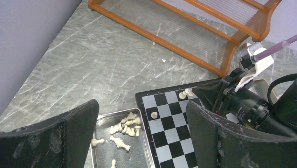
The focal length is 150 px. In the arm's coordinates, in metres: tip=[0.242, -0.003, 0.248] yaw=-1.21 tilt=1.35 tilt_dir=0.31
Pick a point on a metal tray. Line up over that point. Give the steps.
Metal tray: at (136, 151)
Where the gripper would land: (123, 135)
Gap right in the picture ~ 0.033 m
Gap up in the picture ~ -0.034 m
Picture right, in the arm's axes = (cos(yaw), sin(yaw)) = (cos(-1.21), sin(-1.21)) = (0.353, -0.936)
Picture up, in the arm's axes = (-sin(yaw), cos(yaw)) = (0.936, 0.353)
Move = gap right * picture right + gap up * picture up = 0.033 * (0.353, -0.936) + (-0.034) * (0.936, 0.353) = (-0.020, -0.043) m
New position = tip + move = (0.242, -0.003) + (-0.020, -0.043) = (0.222, -0.046) m
Distance to move = sqrt((-0.020)**2 + (-0.043)**2) = 0.047 m
Lined up before moving (within 0.02 m)? 0.047 >= 0.02, so no
